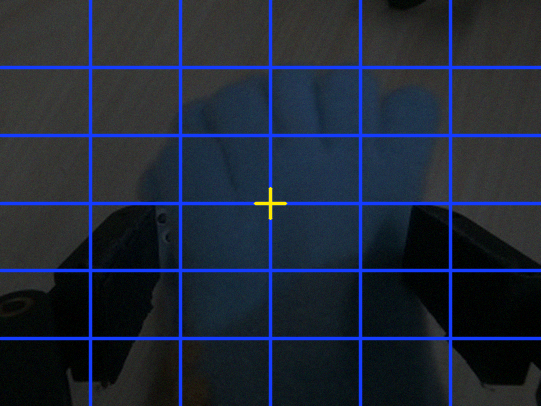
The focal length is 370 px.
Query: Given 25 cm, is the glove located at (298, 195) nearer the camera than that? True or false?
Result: true
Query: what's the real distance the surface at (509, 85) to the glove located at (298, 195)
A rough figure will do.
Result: 12 cm
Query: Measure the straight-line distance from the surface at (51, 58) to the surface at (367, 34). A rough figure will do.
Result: 13 cm
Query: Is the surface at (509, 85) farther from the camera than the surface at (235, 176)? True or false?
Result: true
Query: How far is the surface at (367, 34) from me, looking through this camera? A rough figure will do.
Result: 16 cm
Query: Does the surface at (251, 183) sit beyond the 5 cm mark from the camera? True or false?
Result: true
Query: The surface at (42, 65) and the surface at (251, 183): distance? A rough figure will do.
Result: 10 cm
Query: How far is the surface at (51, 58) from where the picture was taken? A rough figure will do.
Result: 14 cm
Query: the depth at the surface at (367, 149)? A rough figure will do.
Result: 13 cm
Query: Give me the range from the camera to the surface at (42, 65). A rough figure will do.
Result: 14 cm
